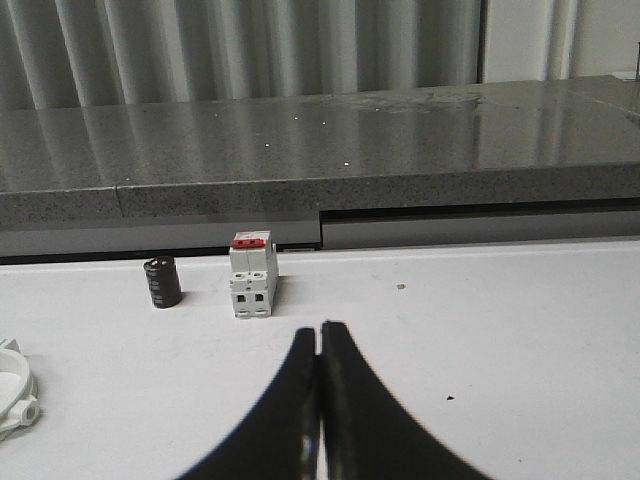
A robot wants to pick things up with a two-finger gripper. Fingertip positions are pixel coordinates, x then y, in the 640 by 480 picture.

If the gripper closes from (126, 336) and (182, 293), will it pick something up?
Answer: No

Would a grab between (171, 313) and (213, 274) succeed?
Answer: No

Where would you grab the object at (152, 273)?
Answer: [[144, 302], [181, 274]]

